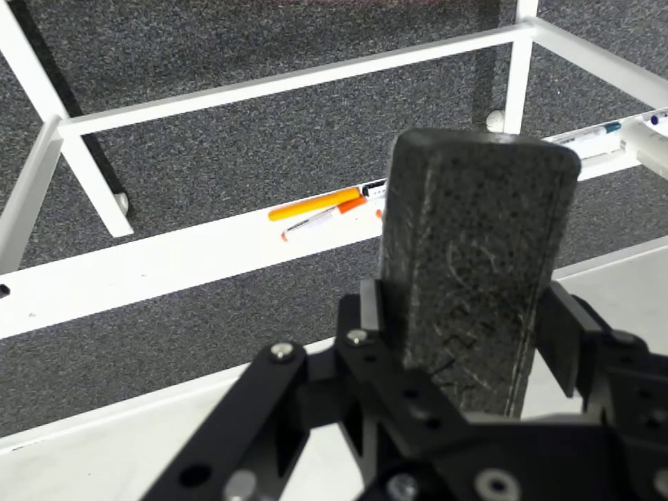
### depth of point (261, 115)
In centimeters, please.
The camera is 137.0 centimeters from point (261, 115).

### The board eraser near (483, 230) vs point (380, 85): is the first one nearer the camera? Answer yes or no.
yes

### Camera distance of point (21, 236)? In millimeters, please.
Looks like 867 millimeters.

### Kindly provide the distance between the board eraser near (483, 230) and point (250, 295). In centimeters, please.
Roughly 176.6 centimeters in a straight line.

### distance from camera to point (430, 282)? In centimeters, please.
Roughly 14.5 centimeters.

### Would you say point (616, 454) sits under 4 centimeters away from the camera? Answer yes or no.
no

